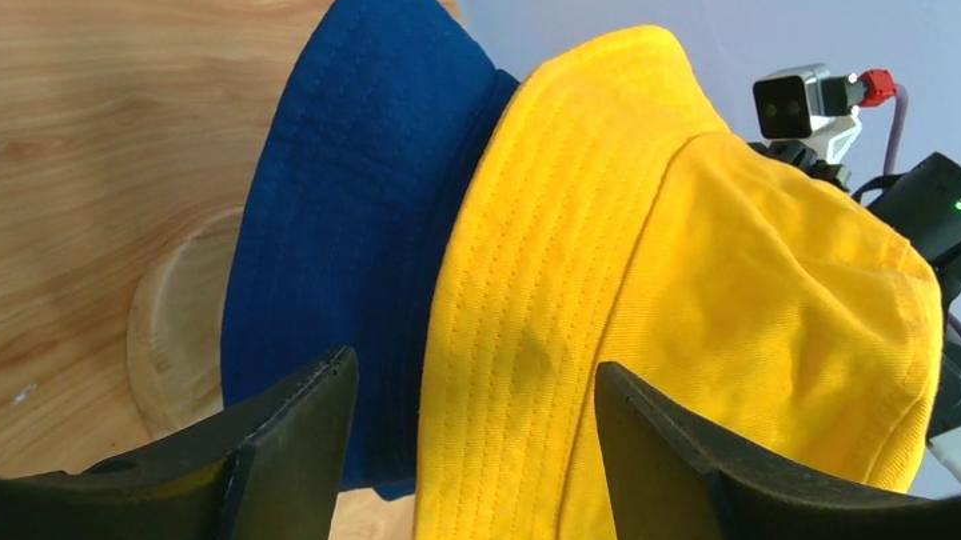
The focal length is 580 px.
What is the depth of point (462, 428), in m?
0.160
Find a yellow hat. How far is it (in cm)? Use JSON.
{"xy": [653, 254], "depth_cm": 16.3}
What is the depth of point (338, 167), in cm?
15.8
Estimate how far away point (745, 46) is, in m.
0.598
